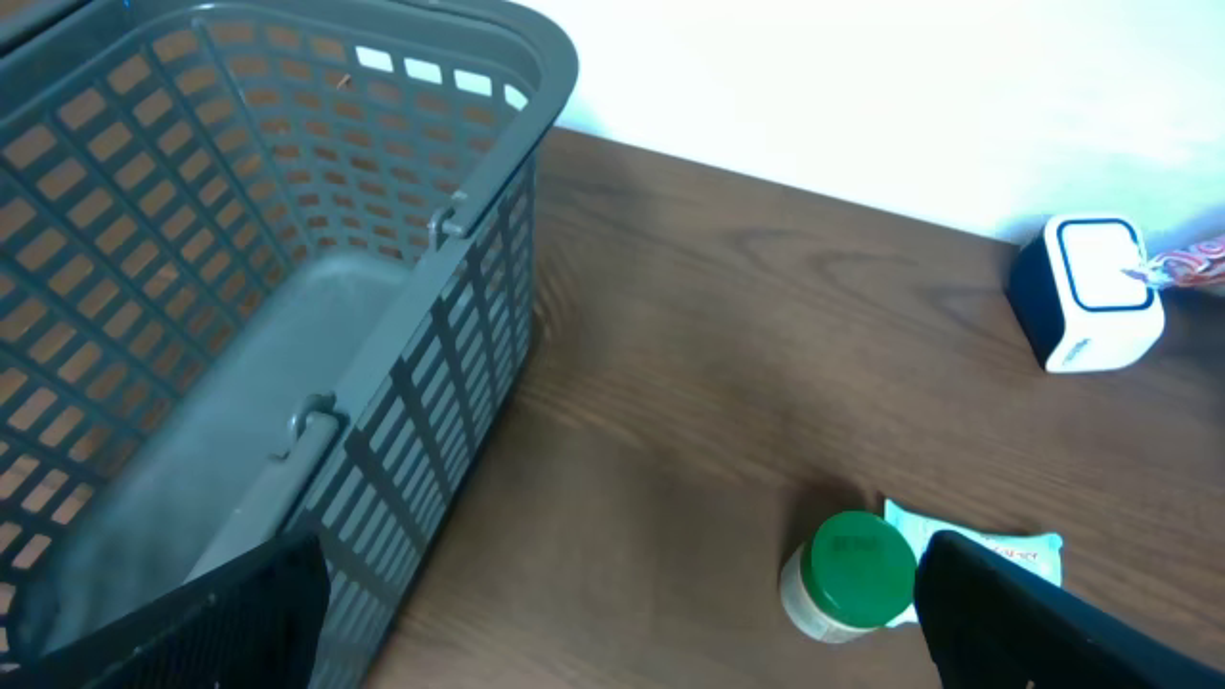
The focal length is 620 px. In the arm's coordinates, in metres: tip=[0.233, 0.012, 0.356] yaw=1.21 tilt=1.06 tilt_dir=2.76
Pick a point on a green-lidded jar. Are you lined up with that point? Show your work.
Green-lidded jar: at (848, 573)
Going straight down, the gripper lands: below the picture
Gap right in the picture ≈ 0.154 m
Gap up in the picture ≈ 0.072 m
Picture right, in the arm's axes = (cos(yaw), sin(yaw)) = (cos(1.21), sin(1.21)) = (0.353, 0.936)
Picture up, in the arm's axes = (-sin(yaw), cos(yaw)) = (-0.936, 0.353)
Move = gap right · picture right + gap up · picture up = 0.154 · (0.353, 0.936) + 0.072 · (-0.936, 0.353) = (-0.013, 0.170) m
Goal = tip + move = (0.233, 0.012) + (-0.013, 0.170) = (0.220, 0.182) m
Distance to move = √((-0.013)² + 0.170²) = 0.170 m
Lined up (within 0.02 m)? 0.170 ≥ 0.02, so no
